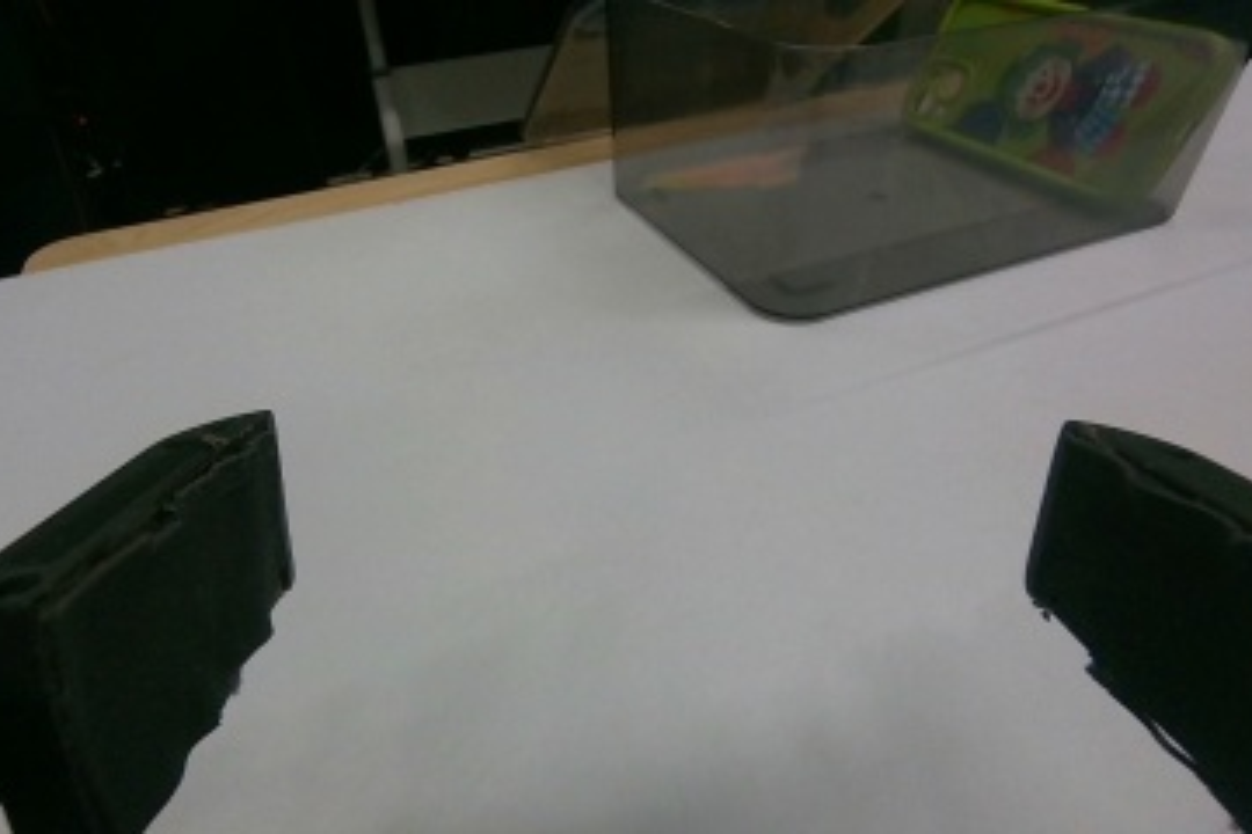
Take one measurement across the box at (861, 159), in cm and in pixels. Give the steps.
Physical size ≈ 25.4 cm
Endpoints: (617, 159), (1198, 159)
Apparent size = 1198 − 617 = 581 px
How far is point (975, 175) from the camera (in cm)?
28.0
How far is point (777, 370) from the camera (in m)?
0.269
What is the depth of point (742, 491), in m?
0.222
